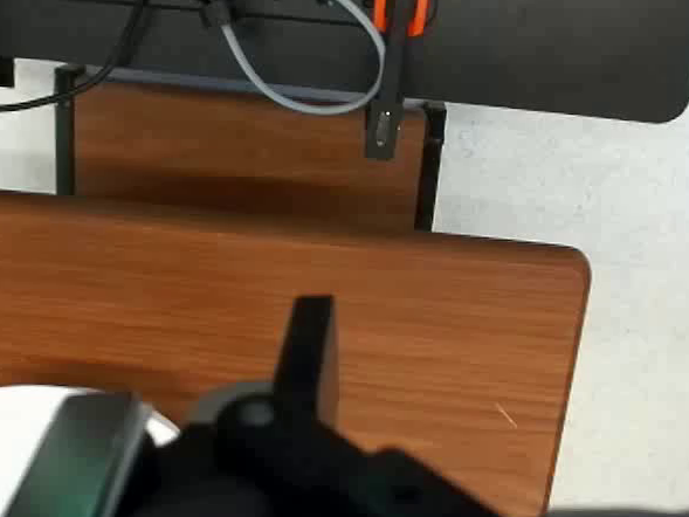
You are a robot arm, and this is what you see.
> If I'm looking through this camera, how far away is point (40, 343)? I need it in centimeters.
Roughly 51 centimeters.
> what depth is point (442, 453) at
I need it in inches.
The camera is 21 inches from point (442, 453).
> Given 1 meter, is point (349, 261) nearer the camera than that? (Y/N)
Y.
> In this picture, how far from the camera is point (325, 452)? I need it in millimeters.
Point (325, 452) sits about 107 millimeters away.
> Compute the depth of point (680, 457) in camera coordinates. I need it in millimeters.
Depth: 1357 millimeters.
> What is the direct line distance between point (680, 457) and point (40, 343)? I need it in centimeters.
I'd say 114 centimeters.
